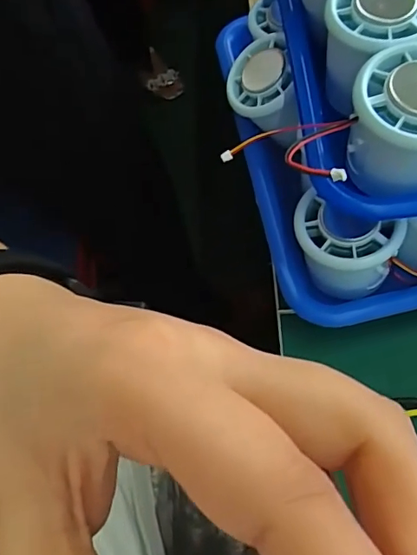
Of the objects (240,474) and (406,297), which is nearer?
(240,474)

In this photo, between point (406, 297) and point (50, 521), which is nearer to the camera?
point (50, 521)

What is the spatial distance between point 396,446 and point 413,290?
190mm

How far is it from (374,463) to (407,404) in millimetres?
191

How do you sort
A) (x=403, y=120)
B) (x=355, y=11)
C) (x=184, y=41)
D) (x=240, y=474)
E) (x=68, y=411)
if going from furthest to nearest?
(x=184, y=41) → (x=355, y=11) → (x=403, y=120) → (x=68, y=411) → (x=240, y=474)

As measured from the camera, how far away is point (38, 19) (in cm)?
39.8

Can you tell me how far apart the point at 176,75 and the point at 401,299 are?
1.277m

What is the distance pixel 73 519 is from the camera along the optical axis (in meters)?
0.114

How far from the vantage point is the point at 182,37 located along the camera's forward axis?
53.74 inches

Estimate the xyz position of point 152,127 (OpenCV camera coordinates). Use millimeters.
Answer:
(-164, -438, 1441)

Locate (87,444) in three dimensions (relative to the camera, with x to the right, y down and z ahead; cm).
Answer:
(-2.4, 3.4, 10.5)

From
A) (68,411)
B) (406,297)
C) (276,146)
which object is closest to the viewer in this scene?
(68,411)

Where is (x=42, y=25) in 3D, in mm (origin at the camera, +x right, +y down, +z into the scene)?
(-136, -207, 404)

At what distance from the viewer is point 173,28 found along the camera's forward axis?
1.359 meters

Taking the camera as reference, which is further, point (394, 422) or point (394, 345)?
point (394, 345)

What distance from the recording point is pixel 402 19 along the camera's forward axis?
8.89 inches

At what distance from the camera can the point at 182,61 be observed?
4.528ft

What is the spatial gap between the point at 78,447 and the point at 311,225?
7.47 inches

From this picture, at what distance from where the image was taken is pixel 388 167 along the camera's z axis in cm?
22.6

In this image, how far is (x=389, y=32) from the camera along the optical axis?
0.737ft

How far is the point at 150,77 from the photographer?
1347 millimetres

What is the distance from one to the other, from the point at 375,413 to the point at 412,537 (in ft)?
0.073

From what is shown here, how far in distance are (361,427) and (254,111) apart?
23.7 cm
